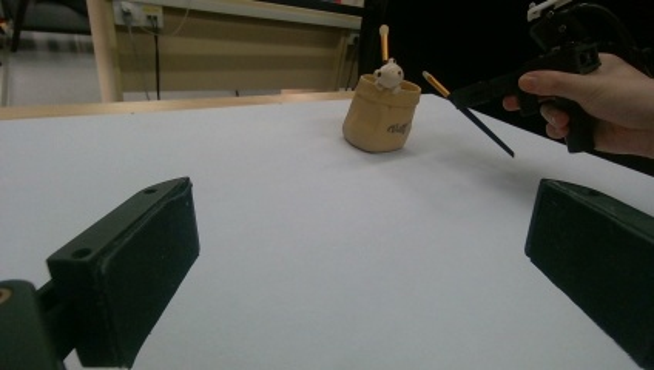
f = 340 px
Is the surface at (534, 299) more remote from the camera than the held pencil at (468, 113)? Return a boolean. False
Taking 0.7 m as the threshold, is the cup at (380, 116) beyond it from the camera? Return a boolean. False
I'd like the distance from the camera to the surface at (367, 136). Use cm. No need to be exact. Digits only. 39
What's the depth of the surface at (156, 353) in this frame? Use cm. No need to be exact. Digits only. 16
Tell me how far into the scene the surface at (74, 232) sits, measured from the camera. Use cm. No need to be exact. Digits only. 21
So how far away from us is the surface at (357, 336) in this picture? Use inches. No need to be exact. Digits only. 7
